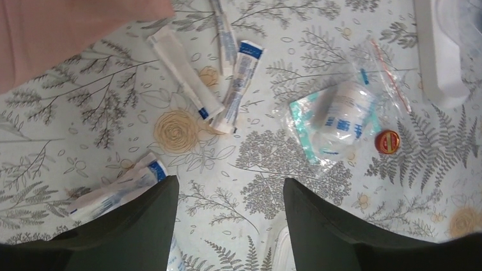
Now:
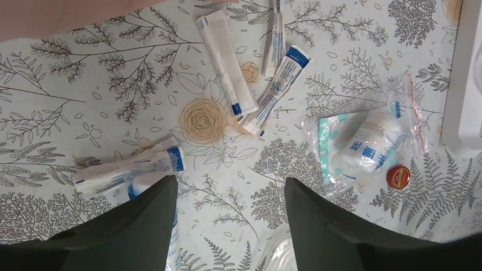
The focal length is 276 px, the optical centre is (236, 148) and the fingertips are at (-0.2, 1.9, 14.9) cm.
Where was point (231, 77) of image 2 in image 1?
[191, 84]
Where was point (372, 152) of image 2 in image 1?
[346, 124]
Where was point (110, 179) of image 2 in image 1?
[101, 204]
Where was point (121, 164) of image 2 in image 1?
[108, 188]
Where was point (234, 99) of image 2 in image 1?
[199, 104]
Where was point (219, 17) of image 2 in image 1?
[165, 33]
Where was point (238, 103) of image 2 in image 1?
[204, 107]
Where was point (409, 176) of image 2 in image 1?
[398, 139]
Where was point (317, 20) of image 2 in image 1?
[263, 11]
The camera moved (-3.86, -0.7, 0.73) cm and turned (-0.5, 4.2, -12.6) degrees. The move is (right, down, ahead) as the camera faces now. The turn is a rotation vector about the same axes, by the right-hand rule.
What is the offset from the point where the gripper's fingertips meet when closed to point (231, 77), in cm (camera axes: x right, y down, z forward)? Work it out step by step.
Match in image 1: (191, 84)
Lens distortion: small
Corrected for the turn = (191, 84) rotated by (0.5, -4.2, 12.6) degrees = (186, 70)
Parallax in x = 186 - 231 = -45 px
Pixels from centre = 186 - 236 = -50 px
Depth = (focal length * move right - pixels from centre * move ahead) / parallax = (276 * (-3.86) - (-50) * 0.73) / (-45) = (-1065.36 - (-36.5)) / (-45) = -1028.86 / (-45) = 22.9 cm
Right of the camera = (x - centre x) * depth / focal length = (231 - 236) * 22.9 / 276 = -0.4 cm
Down from the camera = (y - centre y) * depth / focal length = (77 - 148) * 22.9 / 276 = -5.9 cm
From the fingertips = (right, down, depth) - fingertips = (-0.4, -5.9, 22.9) - (-0.2, 1.9, 14.9) = (-0.2, -7.8, 8.0) cm
If I closed now, would that point be between the fingertips? no
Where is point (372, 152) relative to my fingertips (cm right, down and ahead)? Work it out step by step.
Match in image 1: (346, 124)
Lens distortion: small
Corrected for the turn = (346, 124) rotated by (0.5, -4.2, 12.6) degrees = (326, 144)
Parallax in x = 326 - 372 = -46 px
Pixels from centre = 326 - 236 = 90 px
Depth = (focal length * move right - pixels from centre * move ahead) / parallax = (276 * (-3.86) - 90 * 0.73) / (-46) = (-1065.36 - 65.7) / (-46) = -1131.06 / (-46) = 24.6 cm
Right of the camera = (x - centre x) * depth / focal length = (372 - 236) * 24.6 / 276 = 12.1 cm
Down from the camera = (y - centre y) * depth / focal length = (152 - 148) * 24.6 / 276 = 0.4 cm
From the fingertips = (right, down, depth) - fingertips = (12.1, 0.4, 24.6) - (-0.2, 1.9, 14.9) = (12.3, -1.5, 9.7) cm
If I closed now, would that point be between the fingertips? no
